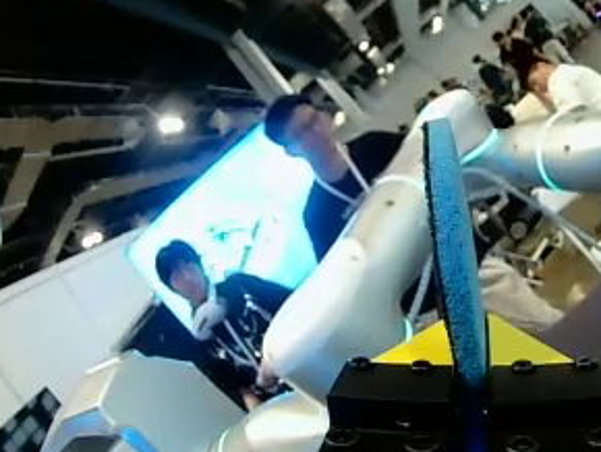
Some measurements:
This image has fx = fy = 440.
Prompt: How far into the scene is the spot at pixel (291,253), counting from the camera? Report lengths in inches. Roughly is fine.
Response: 77 in.

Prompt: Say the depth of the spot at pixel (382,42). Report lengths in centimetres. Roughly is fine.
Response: 740 cm.

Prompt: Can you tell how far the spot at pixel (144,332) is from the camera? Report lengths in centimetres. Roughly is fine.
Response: 281 cm.

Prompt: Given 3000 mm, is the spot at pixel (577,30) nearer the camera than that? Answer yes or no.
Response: No.

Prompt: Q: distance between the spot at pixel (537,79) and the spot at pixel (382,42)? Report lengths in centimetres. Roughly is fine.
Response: 574 cm.

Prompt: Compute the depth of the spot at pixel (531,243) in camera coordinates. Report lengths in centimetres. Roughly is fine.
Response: 290 cm.

